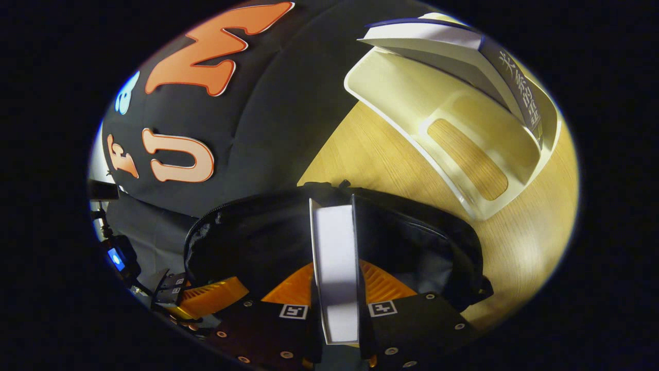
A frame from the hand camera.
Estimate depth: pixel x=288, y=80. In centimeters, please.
About 31.8 centimeters.
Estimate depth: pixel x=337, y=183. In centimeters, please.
About 47.1 centimeters.
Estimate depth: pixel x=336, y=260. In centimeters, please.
About 10.4 centimeters.
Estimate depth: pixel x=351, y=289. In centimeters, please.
About 9.6 centimeters.
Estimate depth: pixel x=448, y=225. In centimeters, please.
About 17.7 centimeters.
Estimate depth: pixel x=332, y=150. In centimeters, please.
About 52.6 centimeters.
